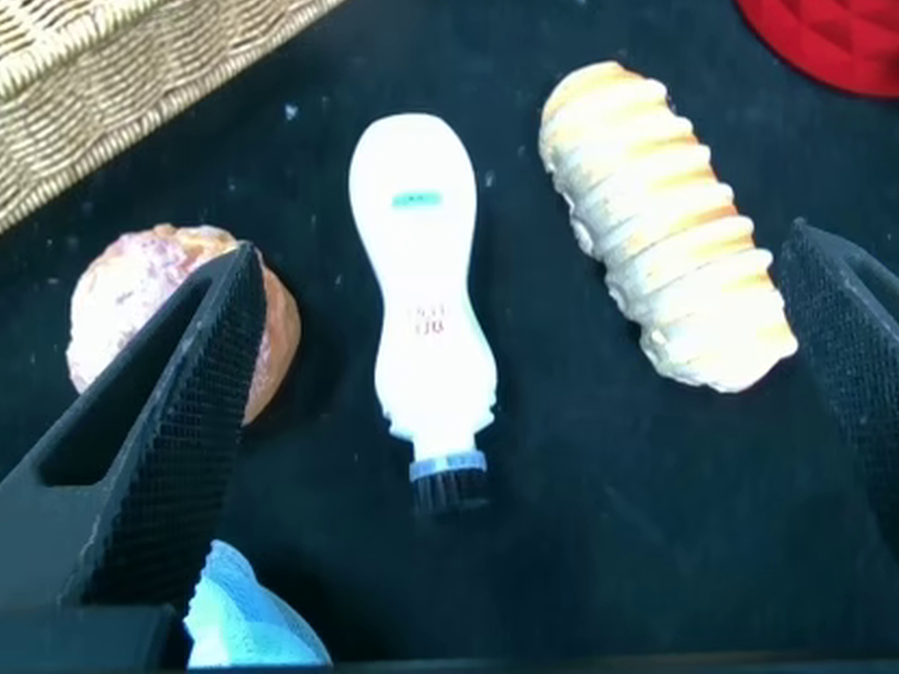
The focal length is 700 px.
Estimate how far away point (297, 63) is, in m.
0.32
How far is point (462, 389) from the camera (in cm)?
23.8
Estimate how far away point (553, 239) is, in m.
0.30
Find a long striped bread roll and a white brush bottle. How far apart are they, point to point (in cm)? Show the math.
Long striped bread roll: pixel (659, 226), depth ≈ 26.7 cm
White brush bottle: pixel (408, 172), depth ≈ 26.3 cm
Difference across the image ≈ 9.8 cm
Depth difference = 26.7 − 26.3 = 0.4 cm
Straight-line distance = √(difference across the image² + depth difference²) = √(9.8² + 0.4²) = 9.8 cm
